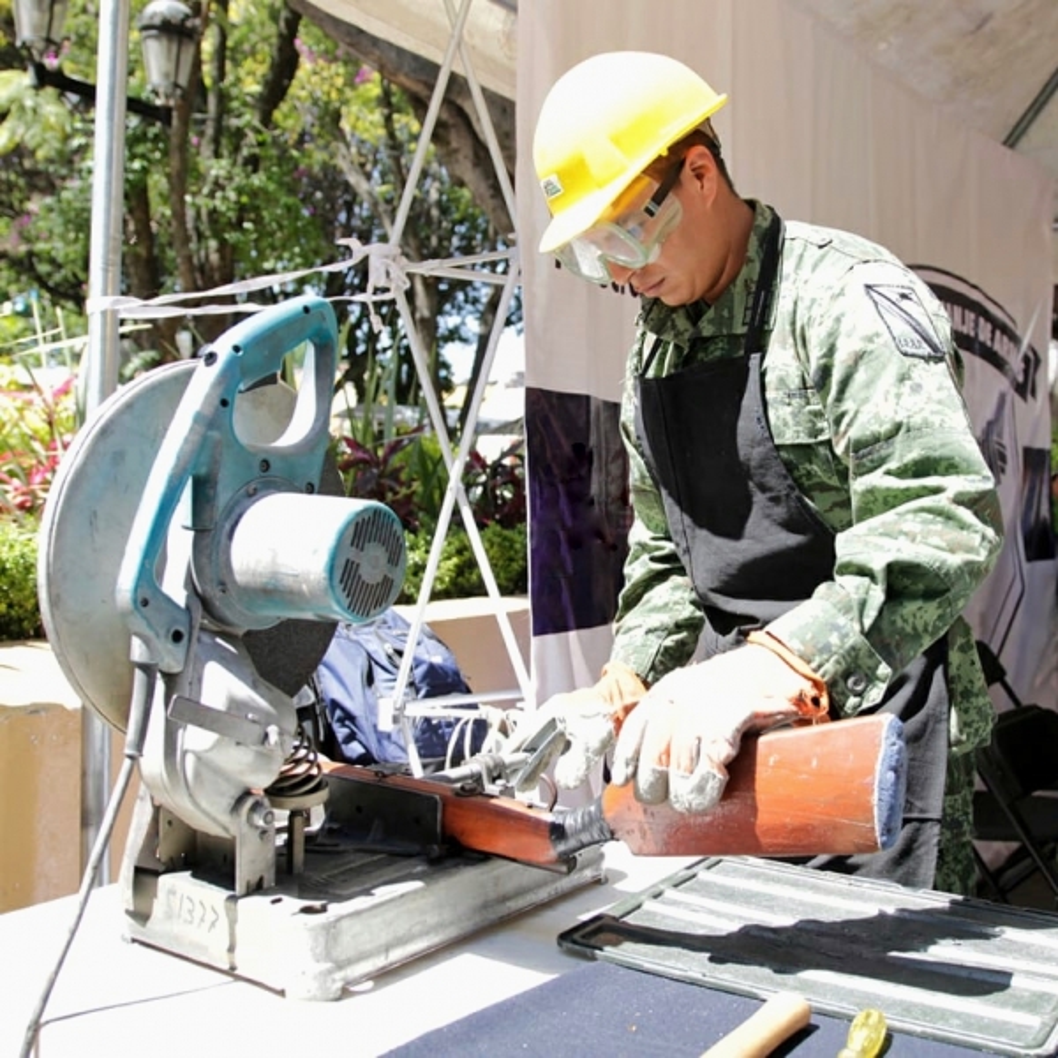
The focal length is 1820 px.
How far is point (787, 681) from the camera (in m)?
1.610
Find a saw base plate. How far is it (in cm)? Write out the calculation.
Pixel: (341, 916)
Edge pixels: (129, 937), (602, 877)
Size in pixels = √((602 - 129)² + (937 - 877)²) = 477 px
Real size ≈ 44.8 cm
Distance from the camera = focal length · real size / size in pixels = 1820 · 44.8 / 477 = 170.9 cm
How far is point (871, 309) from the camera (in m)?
1.823
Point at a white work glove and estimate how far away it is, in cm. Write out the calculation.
Pixel: (711, 722)
Edge pixels: (619, 785), (801, 660)
Size in pixels = √((801 - 619)² + (785 - 660)²) = 221 px
Real size ≈ 19.2 cm
Distance from the camera = focal length · real size / size in pixels = 1820 · 19.2 / 221 = 158.1 cm
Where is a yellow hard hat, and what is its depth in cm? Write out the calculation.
Pixel: (610, 131)
Edge pixels: (540, 251), (676, 60)
Size in pixels = √((676 - 540)² + (251 - 60)²) = 234 px
Real size ≈ 24.1 cm
Distance from the camera = focal length · real size / size in pixels = 1820 · 24.1 / 234 = 187.4 cm
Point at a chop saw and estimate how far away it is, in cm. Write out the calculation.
Pixel: (230, 656)
Edge pixels: (171, 365), (335, 995)
Size in pixels = √((335 - 171)² + (995 - 365)²) = 651 px
Real size ≈ 60.5 cm
Distance from the camera = focal length · real size / size in pixels = 1820 · 60.5 / 651 = 169.1 cm
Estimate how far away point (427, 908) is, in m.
1.729
